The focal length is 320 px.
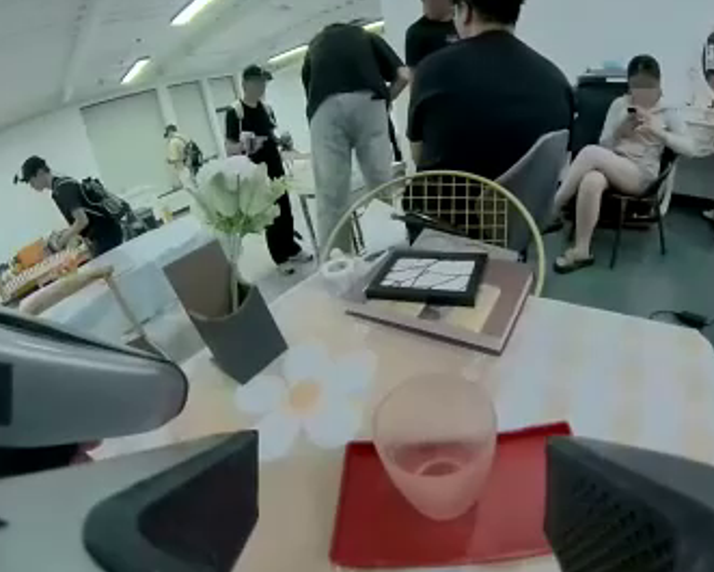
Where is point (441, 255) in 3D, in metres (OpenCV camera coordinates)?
(0.126, -0.045, 0.476)

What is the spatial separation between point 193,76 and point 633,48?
528.4 cm

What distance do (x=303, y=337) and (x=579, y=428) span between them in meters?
0.353

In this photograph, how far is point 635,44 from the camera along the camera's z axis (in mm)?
1537

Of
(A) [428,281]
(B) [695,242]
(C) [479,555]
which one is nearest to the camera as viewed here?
(C) [479,555]

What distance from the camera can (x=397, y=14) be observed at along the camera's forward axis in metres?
1.753

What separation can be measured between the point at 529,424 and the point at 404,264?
0.283 metres

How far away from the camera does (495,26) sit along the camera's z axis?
67.8cm

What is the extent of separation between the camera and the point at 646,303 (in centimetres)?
116.5

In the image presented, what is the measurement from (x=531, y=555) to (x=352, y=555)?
0.421 feet

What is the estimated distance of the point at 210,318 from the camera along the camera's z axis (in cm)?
36.9

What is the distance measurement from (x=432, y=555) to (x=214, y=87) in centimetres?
568.3

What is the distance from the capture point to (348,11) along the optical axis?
11.142 feet

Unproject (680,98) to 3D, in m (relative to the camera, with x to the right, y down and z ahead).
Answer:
(2.407, -1.423, 1.521)

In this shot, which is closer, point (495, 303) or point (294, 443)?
point (294, 443)

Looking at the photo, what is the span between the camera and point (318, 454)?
0.294 meters

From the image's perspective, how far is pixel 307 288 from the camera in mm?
574

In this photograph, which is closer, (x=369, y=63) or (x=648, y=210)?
(x=369, y=63)

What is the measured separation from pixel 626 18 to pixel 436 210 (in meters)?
2.573

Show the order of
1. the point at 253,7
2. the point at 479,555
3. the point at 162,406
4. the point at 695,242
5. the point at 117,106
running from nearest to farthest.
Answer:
the point at 162,406 < the point at 479,555 < the point at 695,242 < the point at 253,7 < the point at 117,106

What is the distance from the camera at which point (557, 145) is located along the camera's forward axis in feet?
2.379

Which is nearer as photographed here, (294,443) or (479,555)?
(479,555)

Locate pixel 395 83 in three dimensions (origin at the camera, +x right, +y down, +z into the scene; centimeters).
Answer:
(15.8, -92.1, 131.4)
